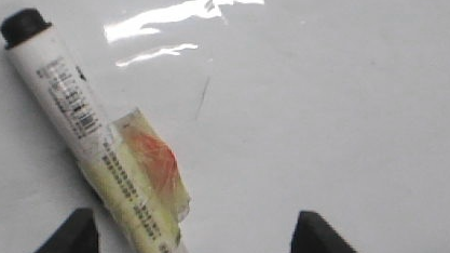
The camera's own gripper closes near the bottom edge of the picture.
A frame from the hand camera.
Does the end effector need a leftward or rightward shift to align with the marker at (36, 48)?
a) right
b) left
b
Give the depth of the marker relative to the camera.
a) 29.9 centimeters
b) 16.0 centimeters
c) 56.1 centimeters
b
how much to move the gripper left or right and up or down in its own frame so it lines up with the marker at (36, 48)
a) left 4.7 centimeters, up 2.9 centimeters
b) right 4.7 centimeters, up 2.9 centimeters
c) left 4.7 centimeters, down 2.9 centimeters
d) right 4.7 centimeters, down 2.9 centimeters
a
